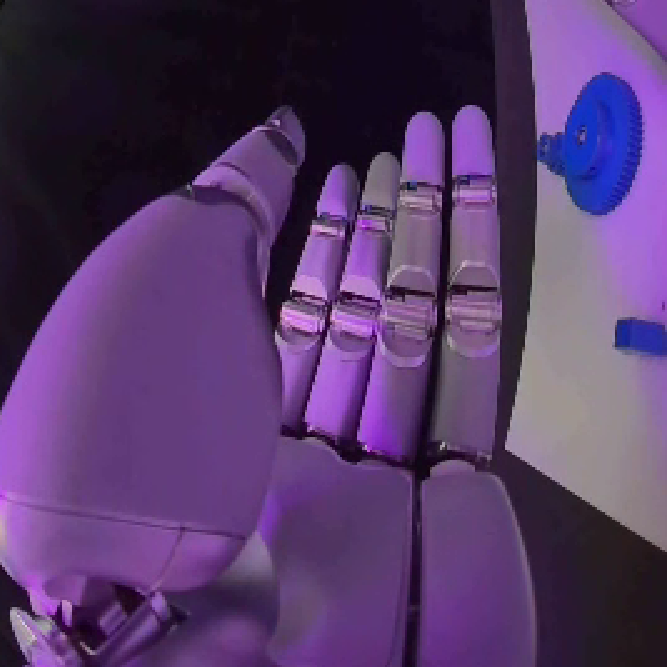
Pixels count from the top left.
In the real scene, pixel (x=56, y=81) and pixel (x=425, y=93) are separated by 83.8 cm, point to point.
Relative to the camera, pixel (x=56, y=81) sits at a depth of 52.8 cm.
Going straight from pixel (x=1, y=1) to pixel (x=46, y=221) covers 89.3 cm.
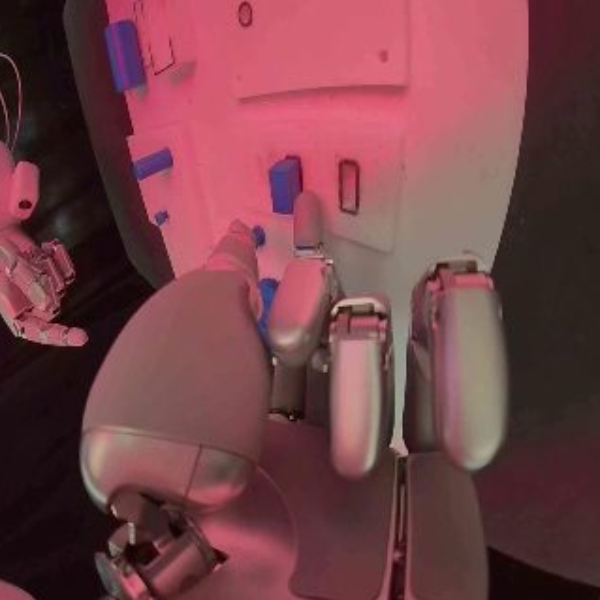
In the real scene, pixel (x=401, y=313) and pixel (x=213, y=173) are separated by 17.6 cm, point to point.
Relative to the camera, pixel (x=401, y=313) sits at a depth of 15.6 cm.
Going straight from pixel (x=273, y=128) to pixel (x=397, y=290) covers 10.8 cm.
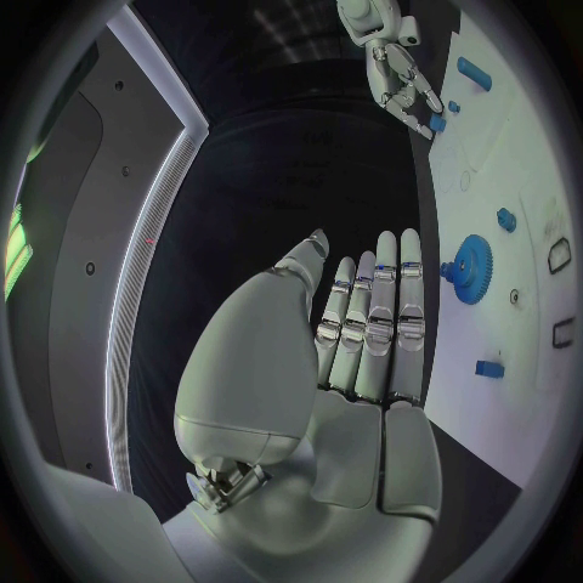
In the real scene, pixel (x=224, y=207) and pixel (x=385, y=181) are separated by 75.4 cm, point to point.
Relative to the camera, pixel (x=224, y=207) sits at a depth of 76.9 cm.
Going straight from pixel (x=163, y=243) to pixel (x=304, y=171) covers 98.0 cm.
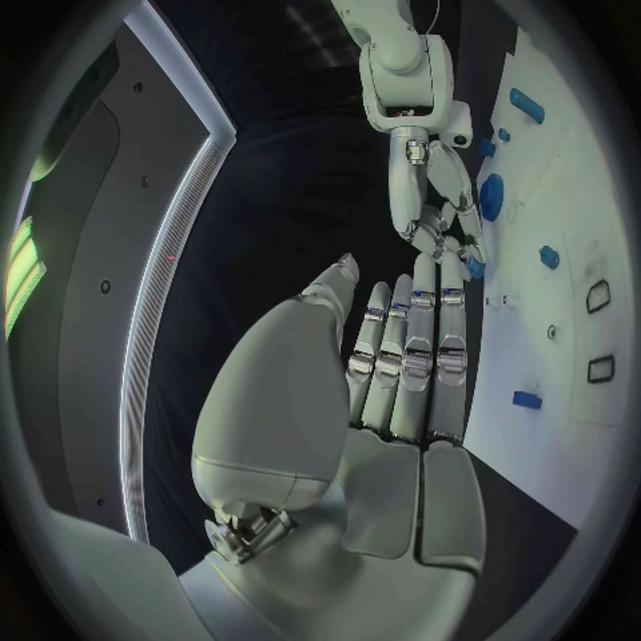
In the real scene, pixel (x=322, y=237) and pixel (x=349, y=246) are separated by 10.8 cm, point to point.
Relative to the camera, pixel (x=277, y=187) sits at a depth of 79.0 cm.
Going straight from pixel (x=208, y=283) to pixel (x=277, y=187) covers 50.6 cm.
